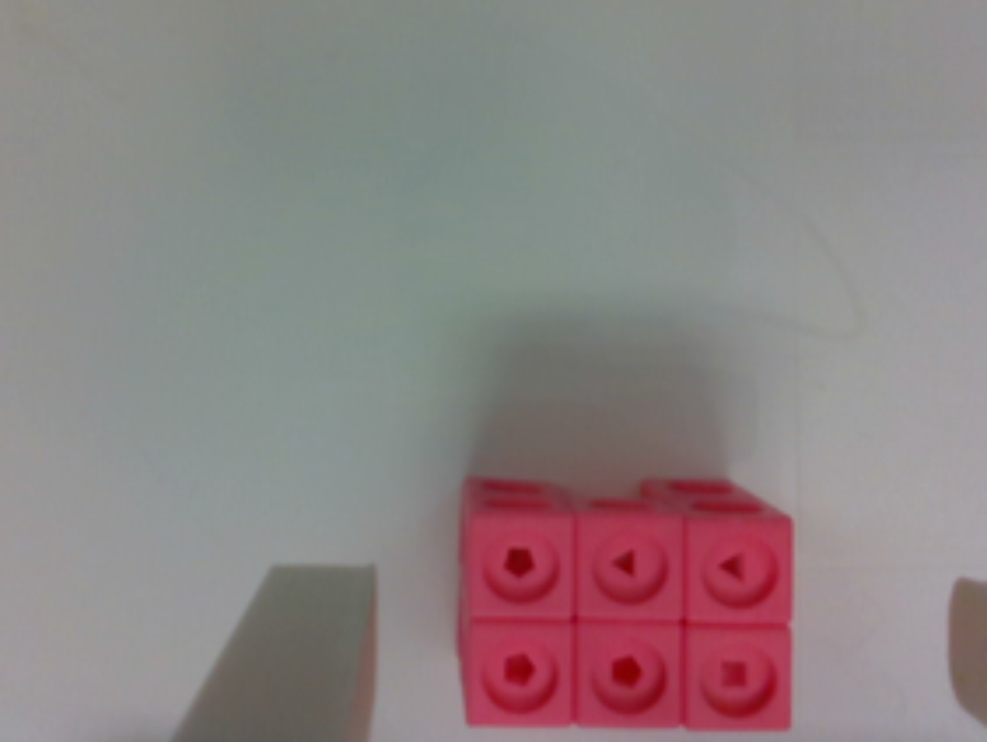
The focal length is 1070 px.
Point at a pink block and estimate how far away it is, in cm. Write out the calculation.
Pixel: (740, 666)
Opposite edges: (687, 679), (789, 679)
Apparent size = 789 - 687 = 102 px
Actual size ≈ 1.8 cm
Depth = focal length * actual size / apparent size = 1070 * 1.8 / 102 = 18.9 cm
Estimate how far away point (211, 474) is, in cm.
23.2
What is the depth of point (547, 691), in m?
0.20
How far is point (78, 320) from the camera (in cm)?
23.1
